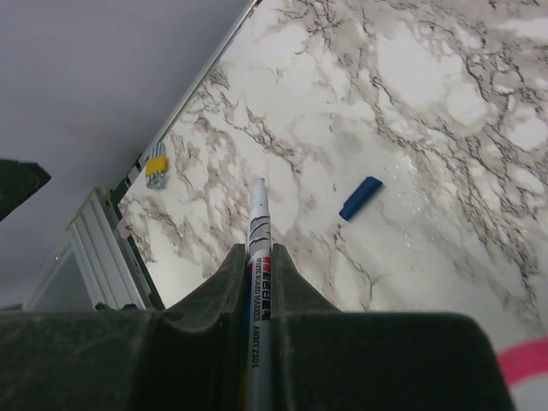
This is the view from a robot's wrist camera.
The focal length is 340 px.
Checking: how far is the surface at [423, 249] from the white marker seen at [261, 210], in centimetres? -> Roughly 15cm in a straight line.
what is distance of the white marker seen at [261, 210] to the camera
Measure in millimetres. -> Looks like 156mm.
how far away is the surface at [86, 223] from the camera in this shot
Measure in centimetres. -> About 51cm.
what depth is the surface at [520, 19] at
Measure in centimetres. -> About 23cm.
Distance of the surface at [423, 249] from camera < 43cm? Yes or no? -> yes
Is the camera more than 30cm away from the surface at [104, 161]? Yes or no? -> yes
